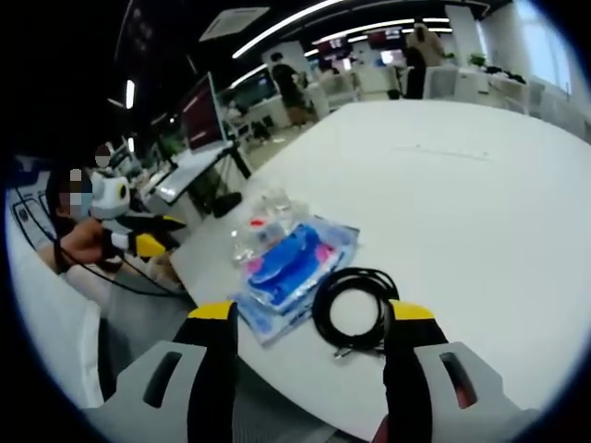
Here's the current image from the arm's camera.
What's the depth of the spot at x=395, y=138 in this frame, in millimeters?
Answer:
around 501mm
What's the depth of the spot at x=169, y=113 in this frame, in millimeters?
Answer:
around 3336mm
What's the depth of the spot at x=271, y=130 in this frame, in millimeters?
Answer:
around 4037mm
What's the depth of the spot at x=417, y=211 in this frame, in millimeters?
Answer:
around 291mm
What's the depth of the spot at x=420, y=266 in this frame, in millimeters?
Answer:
around 225mm
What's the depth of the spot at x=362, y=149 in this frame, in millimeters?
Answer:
around 517mm
